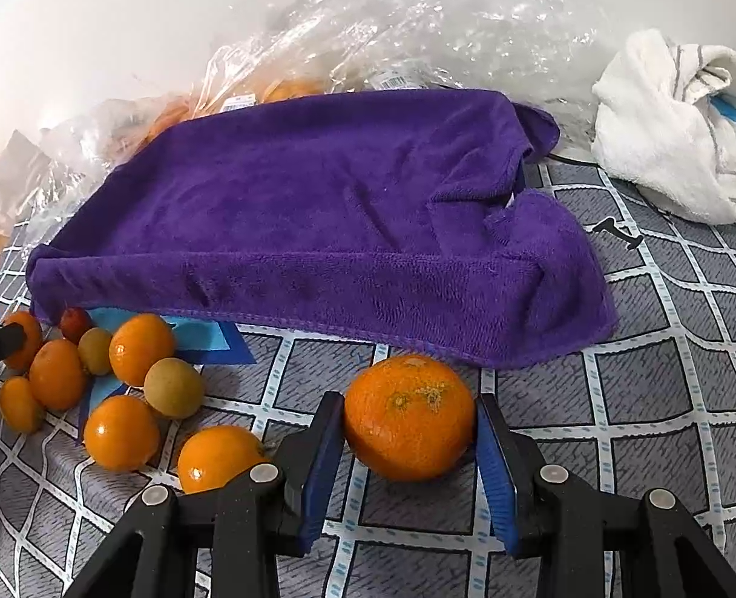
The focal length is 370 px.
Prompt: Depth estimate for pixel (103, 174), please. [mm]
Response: 319 mm

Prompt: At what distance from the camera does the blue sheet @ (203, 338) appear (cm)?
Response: 17.2 cm

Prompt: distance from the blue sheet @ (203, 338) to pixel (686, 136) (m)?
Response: 0.290 m

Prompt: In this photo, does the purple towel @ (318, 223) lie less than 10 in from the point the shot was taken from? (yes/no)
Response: Yes

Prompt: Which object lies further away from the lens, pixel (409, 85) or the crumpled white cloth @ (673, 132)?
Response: Pixel (409, 85)

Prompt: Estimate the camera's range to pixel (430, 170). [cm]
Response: 22.8 cm

